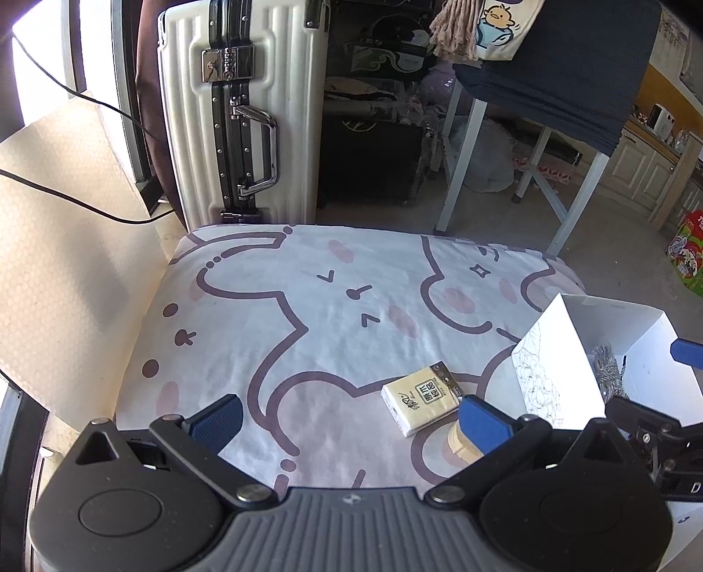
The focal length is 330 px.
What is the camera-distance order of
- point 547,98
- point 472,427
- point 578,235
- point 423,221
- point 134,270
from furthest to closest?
point 578,235
point 423,221
point 547,98
point 134,270
point 472,427

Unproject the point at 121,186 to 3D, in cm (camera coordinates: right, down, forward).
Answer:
(-30.5, -18.0, 33.2)

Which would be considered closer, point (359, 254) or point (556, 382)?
point (556, 382)

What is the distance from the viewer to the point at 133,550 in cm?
3.7

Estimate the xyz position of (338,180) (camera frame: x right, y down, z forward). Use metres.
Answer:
(-0.032, -0.366, 0.799)

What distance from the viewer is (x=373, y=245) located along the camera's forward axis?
1.540 feet

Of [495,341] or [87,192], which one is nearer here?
[87,192]

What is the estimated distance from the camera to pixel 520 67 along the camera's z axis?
0.42m

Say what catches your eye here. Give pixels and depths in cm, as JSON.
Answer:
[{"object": "tissue pack", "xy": [422, 398], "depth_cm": 30.8}, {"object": "cartoon-print sheet", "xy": [308, 317], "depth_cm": 38.9}]

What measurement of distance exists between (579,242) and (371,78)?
3.046ft

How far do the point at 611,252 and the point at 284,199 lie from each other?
1.21m

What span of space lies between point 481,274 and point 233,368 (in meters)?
0.38

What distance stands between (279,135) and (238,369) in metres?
0.32

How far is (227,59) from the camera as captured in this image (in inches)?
11.58

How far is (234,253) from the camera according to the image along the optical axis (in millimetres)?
442

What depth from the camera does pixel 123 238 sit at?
346mm

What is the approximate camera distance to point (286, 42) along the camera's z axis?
292mm

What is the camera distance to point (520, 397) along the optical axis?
348 mm
